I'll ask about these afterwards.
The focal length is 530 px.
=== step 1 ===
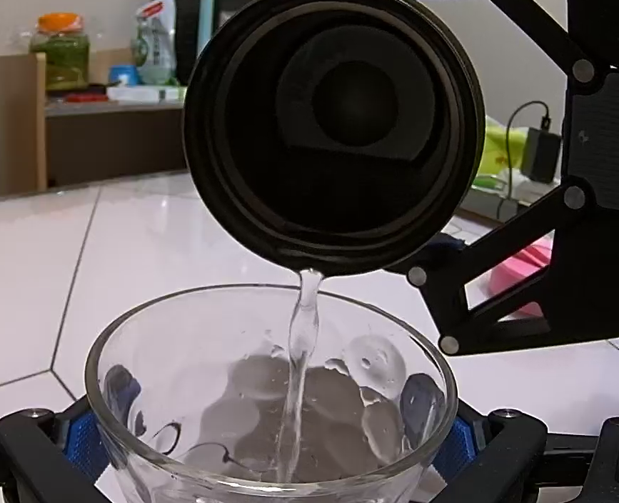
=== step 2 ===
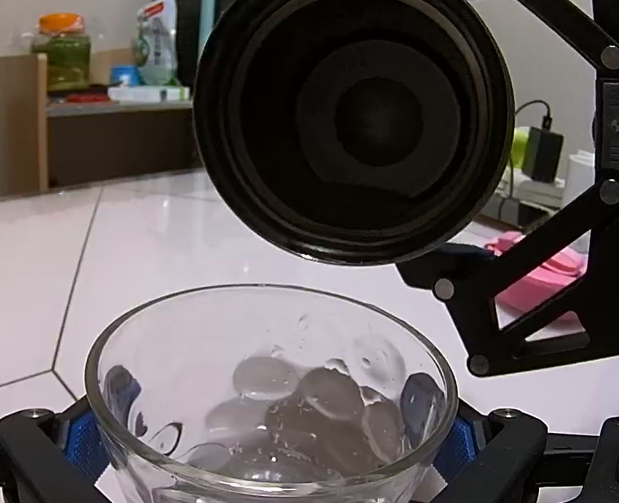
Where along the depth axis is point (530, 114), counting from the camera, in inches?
43.2in.
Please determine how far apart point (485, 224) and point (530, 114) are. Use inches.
26.0in.
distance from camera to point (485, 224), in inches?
22.7in.
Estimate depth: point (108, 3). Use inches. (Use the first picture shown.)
47.9in.
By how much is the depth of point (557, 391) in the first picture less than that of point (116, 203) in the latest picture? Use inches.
9.8in.
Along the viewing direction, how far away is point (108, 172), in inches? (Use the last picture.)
51.3in.
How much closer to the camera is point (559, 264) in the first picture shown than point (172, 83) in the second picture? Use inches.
40.5in.
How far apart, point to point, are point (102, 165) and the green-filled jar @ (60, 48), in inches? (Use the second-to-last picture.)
13.6in.
